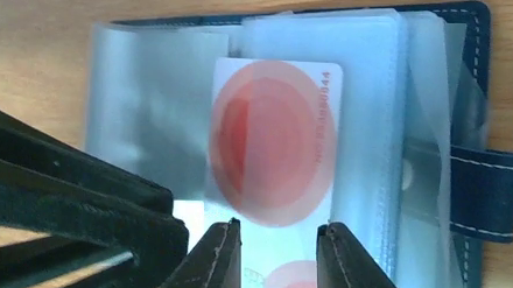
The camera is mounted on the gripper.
What is the current distance between the fingertips and the card holder @ [486, 176]? Tell me briefly.
Measured at the fingertips, my distance to the card holder @ [486, 176] is 2.2 inches.
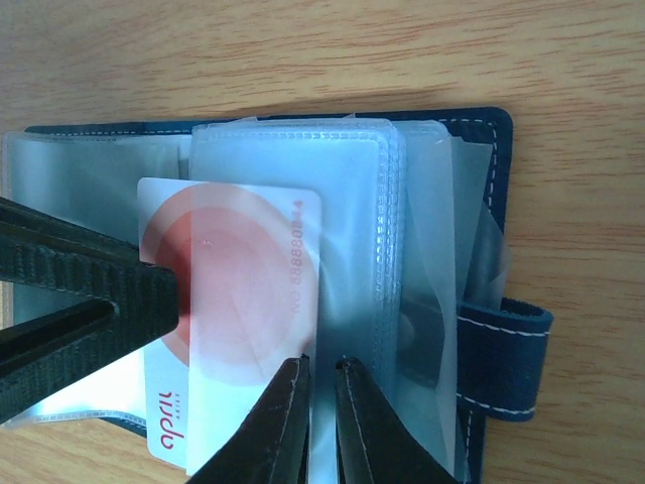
What is the current distance between the fingertips and the card holder @ [500, 343]? Tell me briefly.
Measured at the fingertips, my distance to the card holder @ [500, 343] is 1.6 inches.
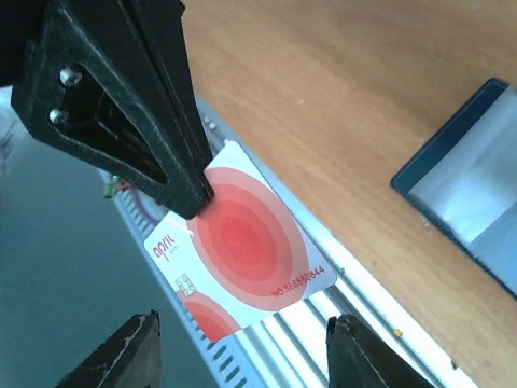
What is the current distance between the fingertips and the credit card @ [239, 262]? Tell me briefly.
Measured at the fingertips, my distance to the credit card @ [239, 262] is 2.1 inches.
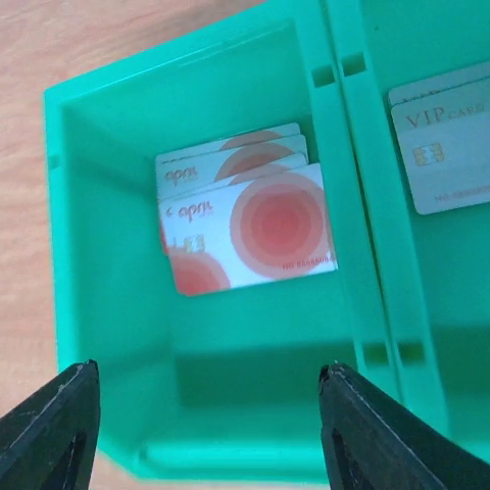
What is the current distance between the fingertips and the credit card @ [467, 138]? Tell me briefly.
Measured at the fingertips, my distance to the credit card @ [467, 138] is 6.4 inches.
